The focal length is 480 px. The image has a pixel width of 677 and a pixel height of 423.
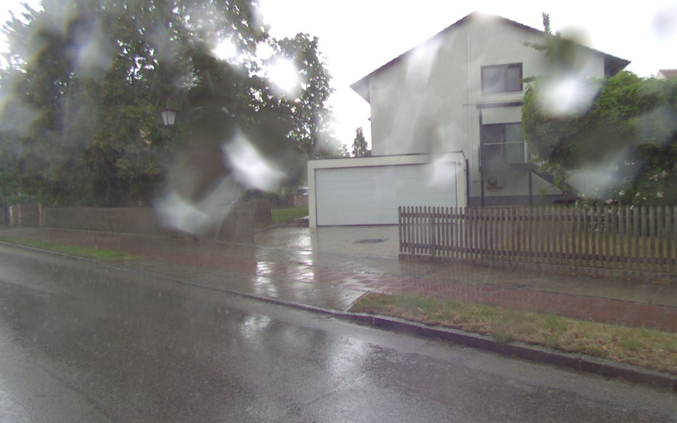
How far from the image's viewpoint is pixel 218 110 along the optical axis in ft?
68.5

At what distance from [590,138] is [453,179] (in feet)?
22.4

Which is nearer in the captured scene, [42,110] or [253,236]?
[253,236]

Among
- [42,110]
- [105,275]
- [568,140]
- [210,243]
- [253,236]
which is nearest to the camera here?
[105,275]

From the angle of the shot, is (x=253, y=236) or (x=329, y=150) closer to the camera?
(x=253, y=236)

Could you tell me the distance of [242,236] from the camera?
14320 millimetres

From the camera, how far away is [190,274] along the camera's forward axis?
33.3 feet

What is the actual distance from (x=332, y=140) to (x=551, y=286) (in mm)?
14767

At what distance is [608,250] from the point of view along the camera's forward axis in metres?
8.77

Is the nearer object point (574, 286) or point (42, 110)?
point (574, 286)

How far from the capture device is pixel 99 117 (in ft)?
65.7

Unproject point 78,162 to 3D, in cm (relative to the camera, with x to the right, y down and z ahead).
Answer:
(-1157, -214, 2210)

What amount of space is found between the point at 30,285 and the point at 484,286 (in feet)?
28.8

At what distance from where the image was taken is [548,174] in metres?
20.3

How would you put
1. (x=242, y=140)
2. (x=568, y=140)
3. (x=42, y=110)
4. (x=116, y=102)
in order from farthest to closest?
(x=42, y=110), (x=242, y=140), (x=116, y=102), (x=568, y=140)

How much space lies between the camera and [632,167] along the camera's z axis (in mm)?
12818

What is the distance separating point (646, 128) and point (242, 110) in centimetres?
1662

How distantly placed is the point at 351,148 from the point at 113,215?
4336 centimetres

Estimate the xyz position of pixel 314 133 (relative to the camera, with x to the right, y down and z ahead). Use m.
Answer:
(-1.06, -3.50, 22.01)

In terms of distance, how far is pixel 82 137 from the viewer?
71.6 feet

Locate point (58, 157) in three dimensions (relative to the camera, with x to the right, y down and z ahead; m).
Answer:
(-13.81, -2.60, 24.50)

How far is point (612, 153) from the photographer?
415 inches

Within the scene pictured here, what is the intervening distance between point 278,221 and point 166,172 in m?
4.89
